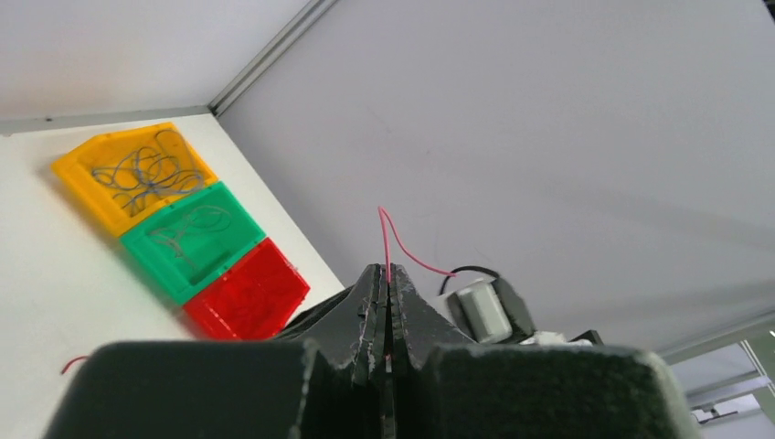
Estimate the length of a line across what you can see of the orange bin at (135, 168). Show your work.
True size ≈ 18.0 cm
Opposite edges: (81, 200), (187, 141)
Apparent size = √((187 − 81)² + (200 − 141)²) = 121 px
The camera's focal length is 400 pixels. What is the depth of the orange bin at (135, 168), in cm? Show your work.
Depth = focal length × true size / apparent size = 400 × 18.0 / 121 = 59.5 cm
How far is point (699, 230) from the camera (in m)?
0.771
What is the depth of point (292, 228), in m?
0.884
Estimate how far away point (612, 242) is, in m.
0.814
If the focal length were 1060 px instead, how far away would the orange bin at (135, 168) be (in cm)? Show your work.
Depth = focal length × true size / apparent size = 1060 × 18.0 / 121 = 157.7 cm
